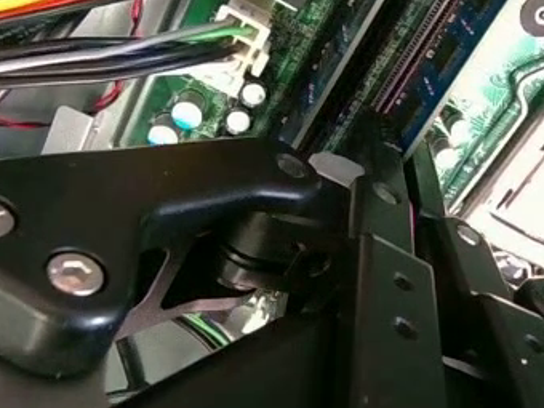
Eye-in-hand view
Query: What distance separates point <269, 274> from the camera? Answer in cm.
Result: 11.4
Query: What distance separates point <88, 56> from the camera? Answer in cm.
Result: 11.8
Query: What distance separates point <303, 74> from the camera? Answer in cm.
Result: 16.3
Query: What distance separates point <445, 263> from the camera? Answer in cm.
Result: 11.7
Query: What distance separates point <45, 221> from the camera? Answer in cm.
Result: 8.1
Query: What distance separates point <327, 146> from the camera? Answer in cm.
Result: 17.6
